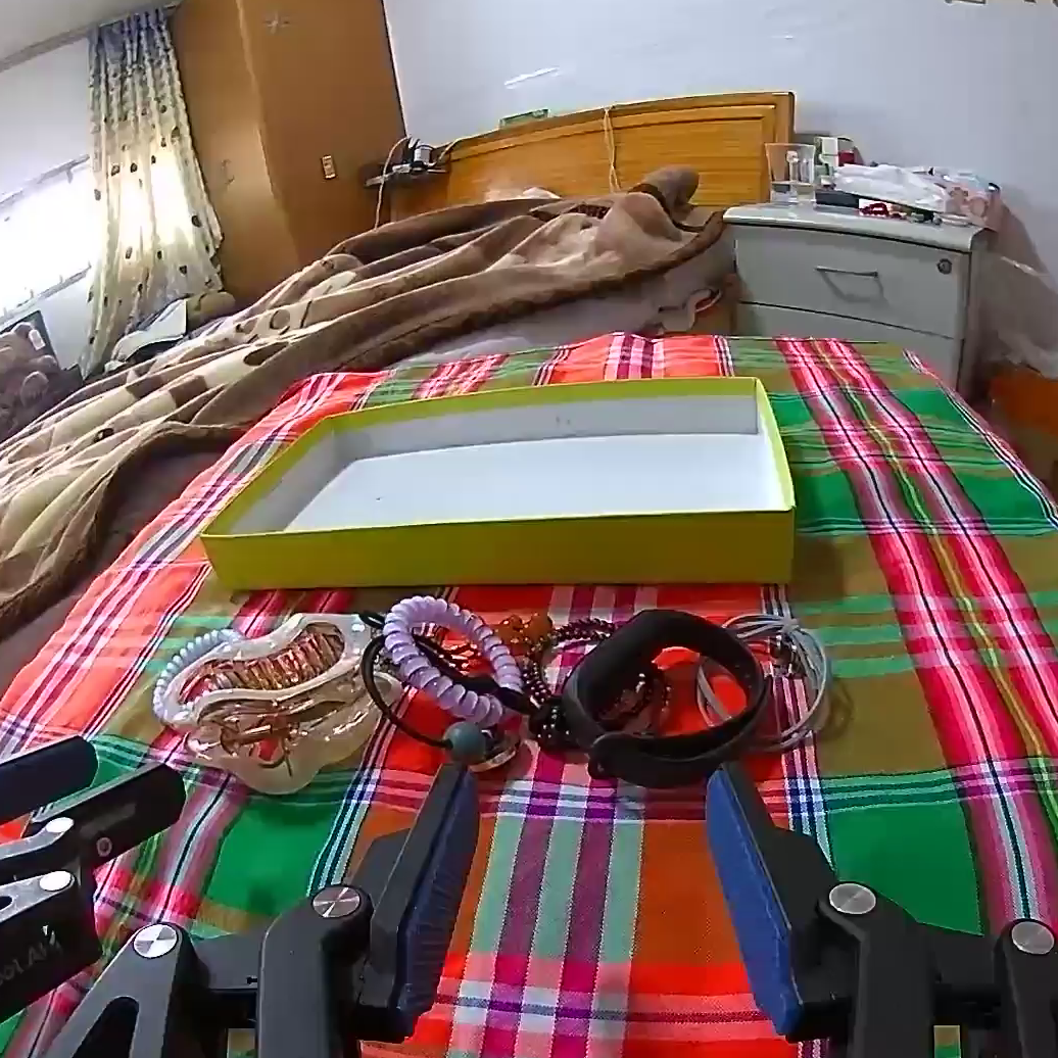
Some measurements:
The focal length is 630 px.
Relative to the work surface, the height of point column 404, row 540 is 1 in.
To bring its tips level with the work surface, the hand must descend 2 in.
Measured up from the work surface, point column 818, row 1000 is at 3 in.
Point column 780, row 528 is 1 in above the work surface.
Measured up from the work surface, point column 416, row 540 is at 1 in.
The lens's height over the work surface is 6 in.
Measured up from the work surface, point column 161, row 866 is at 0 in.
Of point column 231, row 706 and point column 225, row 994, point column 225, row 994 is higher.
